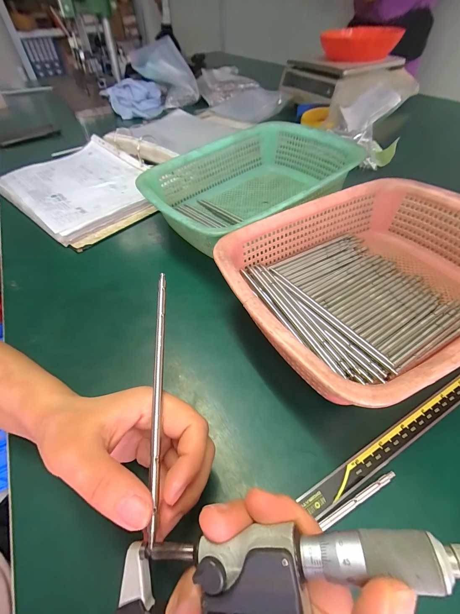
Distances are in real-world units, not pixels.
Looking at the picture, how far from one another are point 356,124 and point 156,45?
0.590 m

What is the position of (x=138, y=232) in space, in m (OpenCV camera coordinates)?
(-0.149, -0.121, 0.449)

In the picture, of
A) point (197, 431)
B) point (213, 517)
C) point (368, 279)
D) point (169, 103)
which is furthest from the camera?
point (169, 103)

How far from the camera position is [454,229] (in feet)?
1.074

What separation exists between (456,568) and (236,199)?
0.493 m

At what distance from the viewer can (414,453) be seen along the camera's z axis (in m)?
0.214

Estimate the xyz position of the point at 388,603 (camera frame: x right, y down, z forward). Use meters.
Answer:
(0.051, 0.096, 0.089)

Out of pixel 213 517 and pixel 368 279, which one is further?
pixel 368 279

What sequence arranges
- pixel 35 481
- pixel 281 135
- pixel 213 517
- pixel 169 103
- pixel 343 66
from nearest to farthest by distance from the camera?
pixel 213 517 < pixel 35 481 < pixel 281 135 < pixel 343 66 < pixel 169 103

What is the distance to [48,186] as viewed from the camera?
0.508 meters

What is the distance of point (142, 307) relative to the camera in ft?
1.114

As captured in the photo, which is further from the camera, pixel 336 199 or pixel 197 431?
pixel 336 199

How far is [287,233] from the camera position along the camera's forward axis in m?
0.335

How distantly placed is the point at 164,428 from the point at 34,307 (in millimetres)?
276

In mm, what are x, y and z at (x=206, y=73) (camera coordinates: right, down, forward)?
(-75, -742, 876)

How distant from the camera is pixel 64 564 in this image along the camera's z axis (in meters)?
0.192

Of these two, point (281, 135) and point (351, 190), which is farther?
point (281, 135)

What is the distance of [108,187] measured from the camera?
1.667ft

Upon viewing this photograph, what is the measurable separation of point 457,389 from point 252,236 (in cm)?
24.2

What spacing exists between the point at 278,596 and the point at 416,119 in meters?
1.082

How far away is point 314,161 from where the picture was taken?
463 millimetres

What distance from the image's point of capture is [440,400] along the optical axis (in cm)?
23.8

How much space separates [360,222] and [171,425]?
0.358 m
